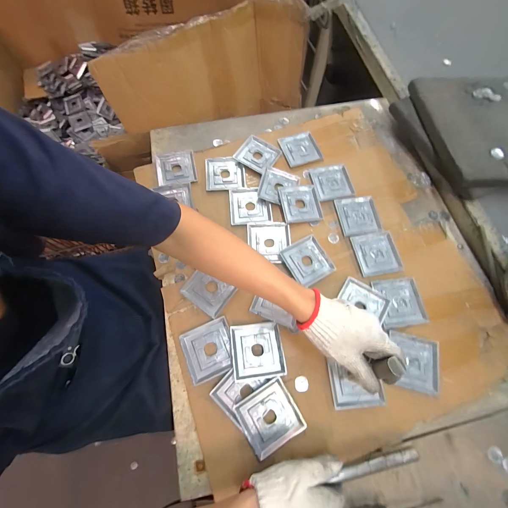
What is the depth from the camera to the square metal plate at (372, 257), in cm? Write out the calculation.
Edge pixels: (369, 233), (383, 274)
Actual size across the line of sight ~ 9.3 cm
Apparent size = sqrt((383 - 369)**2 + (274 - 233)**2) = 43 px
Focal length ~ 240 px
Depth = focal length * actual size / apparent size = 240 * 9.3 / 43 = 51.9 cm
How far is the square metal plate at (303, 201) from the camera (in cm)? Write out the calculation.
Edge pixels: (280, 204), (319, 204)
Actual size across the line of sight ~ 8.8 cm
Apparent size = 319 - 280 = 39 px
Depth = focal length * actual size / apparent size = 240 * 8.8 / 39 = 54.2 cm
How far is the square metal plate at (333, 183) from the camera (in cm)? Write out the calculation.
Edge pixels: (312, 184), (348, 177)
Actual size across the line of sight ~ 8.8 cm
Apparent size = sqrt((348 - 312)**2 + (184 - 177)**2) = 37 px
Depth = focal length * actual size / apparent size = 240 * 8.8 / 37 = 57.1 cm
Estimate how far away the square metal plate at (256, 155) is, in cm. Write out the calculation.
Edge pixels: (240, 146), (274, 164)
Actual size across the line of sight ~ 9.3 cm
Apparent size = sqrt((274 - 240)**2 + (164 - 146)**2) = 38 px
Depth = focal length * actual size / apparent size = 240 * 9.3 / 38 = 58.7 cm
